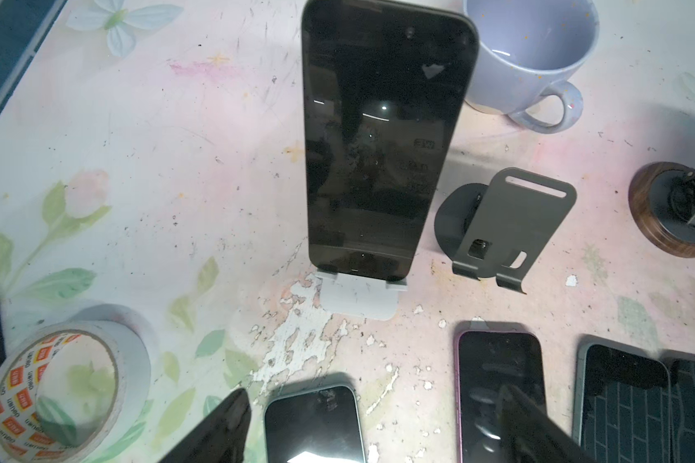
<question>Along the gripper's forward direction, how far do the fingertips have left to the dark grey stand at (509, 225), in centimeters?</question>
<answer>11.9 cm</answer>
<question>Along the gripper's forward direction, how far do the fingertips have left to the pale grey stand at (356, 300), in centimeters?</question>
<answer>12.7 cm</answer>
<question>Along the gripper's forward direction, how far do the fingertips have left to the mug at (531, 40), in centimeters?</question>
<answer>27.0 cm</answer>
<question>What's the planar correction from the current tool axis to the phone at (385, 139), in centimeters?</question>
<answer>Right: 0.8 cm, up: 6.7 cm</answer>
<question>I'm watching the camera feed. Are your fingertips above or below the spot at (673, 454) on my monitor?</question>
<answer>Above</answer>
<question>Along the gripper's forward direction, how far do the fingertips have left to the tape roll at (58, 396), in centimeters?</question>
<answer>8.4 cm</answer>
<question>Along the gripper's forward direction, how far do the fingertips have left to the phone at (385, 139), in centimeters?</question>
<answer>7.8 cm</answer>
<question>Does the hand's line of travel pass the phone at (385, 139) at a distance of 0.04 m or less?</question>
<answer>No</answer>
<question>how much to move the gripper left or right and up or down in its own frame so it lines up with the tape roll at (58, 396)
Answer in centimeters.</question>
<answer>Left: 24.4 cm, down: 11.2 cm</answer>
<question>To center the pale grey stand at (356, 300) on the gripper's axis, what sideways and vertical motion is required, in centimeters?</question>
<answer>Left: 1.0 cm, down: 6.2 cm</answer>
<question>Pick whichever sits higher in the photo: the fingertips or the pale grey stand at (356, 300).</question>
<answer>The pale grey stand at (356, 300)</answer>
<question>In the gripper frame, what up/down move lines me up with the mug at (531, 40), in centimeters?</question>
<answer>Up: 12.9 cm</answer>
